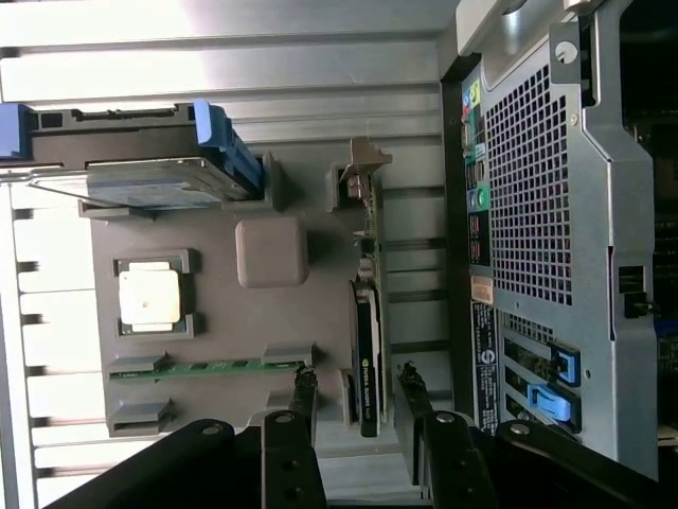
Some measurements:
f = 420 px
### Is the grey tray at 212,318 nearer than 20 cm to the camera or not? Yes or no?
No.

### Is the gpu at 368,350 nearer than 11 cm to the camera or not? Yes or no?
No.

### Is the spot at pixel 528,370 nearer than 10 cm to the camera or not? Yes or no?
No.

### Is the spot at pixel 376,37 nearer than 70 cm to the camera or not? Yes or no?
Yes.

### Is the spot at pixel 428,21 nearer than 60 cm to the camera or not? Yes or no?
Yes.

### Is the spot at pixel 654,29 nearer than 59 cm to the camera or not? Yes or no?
Yes.

